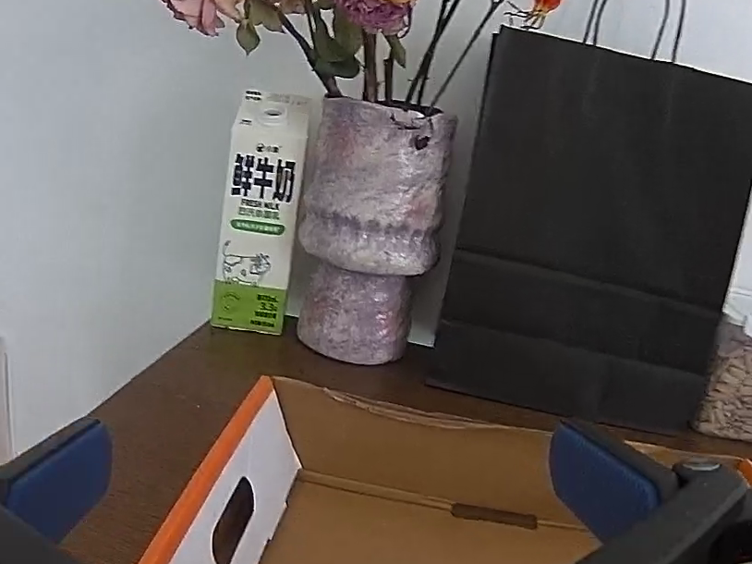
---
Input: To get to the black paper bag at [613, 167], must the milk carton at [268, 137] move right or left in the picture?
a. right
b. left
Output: a.
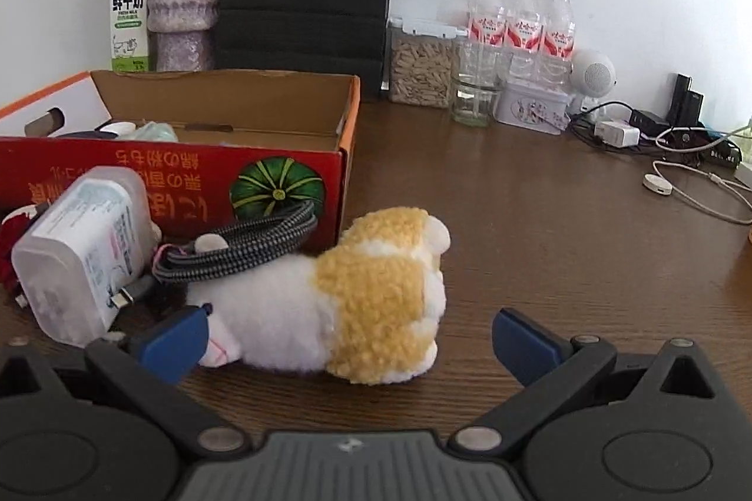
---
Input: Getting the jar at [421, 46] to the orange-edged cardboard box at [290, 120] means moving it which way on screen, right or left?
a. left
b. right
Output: a.
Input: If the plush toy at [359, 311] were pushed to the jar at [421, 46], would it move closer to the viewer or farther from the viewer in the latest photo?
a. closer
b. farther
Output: b.
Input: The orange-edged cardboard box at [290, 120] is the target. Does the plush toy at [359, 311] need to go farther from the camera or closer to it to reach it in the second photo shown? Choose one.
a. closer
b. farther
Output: b.
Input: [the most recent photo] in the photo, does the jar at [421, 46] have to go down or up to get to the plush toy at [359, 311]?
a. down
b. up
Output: a.
